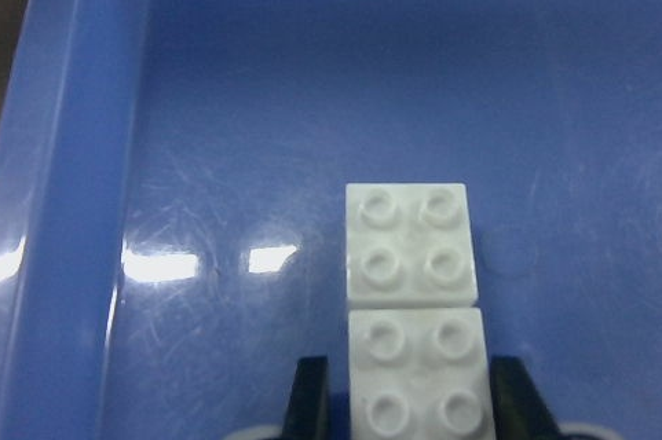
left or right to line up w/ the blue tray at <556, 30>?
Hmm, right.
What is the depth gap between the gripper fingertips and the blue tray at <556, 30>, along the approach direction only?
It's 7.1 centimetres.
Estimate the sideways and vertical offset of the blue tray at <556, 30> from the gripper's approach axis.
You'd move 5.5 centimetres right and 9.8 centimetres up.
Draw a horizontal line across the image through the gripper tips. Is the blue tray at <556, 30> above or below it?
The blue tray at <556, 30> appears above the gripper tips in the image.
